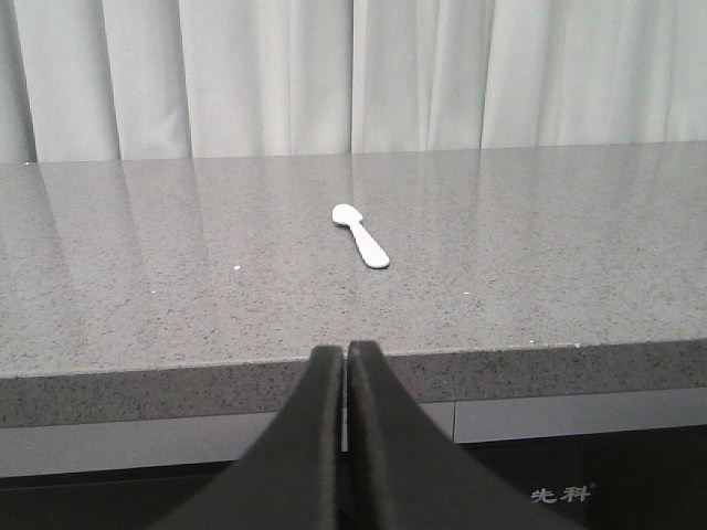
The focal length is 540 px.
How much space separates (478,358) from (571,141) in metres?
0.75

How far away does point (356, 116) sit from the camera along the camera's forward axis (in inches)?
37.01

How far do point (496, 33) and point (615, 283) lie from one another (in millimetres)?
591

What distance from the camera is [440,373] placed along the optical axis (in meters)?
0.37

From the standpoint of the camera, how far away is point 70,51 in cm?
87.9

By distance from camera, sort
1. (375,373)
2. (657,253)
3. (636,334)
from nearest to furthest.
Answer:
(375,373) → (636,334) → (657,253)

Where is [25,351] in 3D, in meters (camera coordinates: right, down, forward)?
(-0.213, 0.073, 0.376)

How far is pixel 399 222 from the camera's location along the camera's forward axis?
0.61m

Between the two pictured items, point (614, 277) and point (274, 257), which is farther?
point (274, 257)

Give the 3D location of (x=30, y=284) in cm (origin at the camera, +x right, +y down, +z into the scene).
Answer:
(-26.7, 3.5, 47.9)

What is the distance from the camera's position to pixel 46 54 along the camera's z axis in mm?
877

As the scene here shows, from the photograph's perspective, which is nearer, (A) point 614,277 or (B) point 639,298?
(B) point 639,298

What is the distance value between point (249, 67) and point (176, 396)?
26.74 inches

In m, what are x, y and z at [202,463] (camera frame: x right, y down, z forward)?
(-0.098, 0.156, 0.395)

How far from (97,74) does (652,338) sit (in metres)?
0.87

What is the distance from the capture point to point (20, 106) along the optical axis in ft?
3.07

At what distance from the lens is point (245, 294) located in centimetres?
44.9

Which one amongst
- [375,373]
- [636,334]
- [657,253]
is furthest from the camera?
[657,253]

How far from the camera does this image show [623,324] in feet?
1.28

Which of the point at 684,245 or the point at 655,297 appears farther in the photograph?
the point at 684,245

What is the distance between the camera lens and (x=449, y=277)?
18.46 inches

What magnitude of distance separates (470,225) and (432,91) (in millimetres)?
419

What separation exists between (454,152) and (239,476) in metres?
0.92
